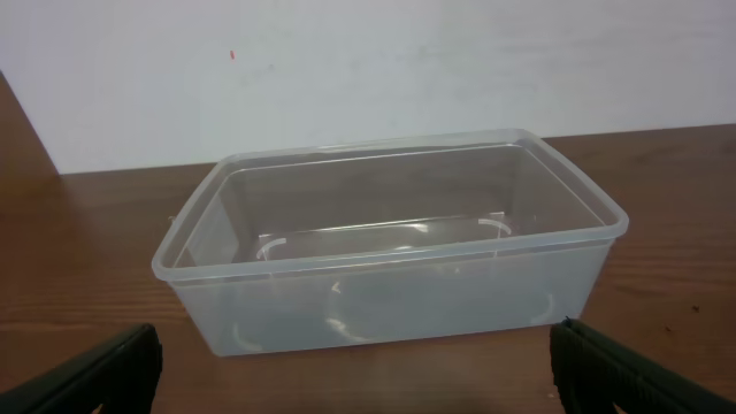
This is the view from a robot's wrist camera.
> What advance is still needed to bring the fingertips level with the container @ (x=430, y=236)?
282 millimetres in the pointing direction.
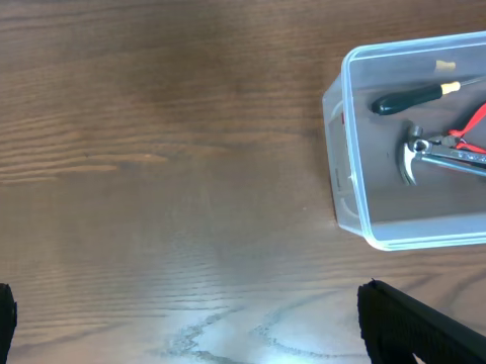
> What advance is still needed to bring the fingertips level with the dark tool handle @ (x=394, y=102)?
304 millimetres in the pointing direction.
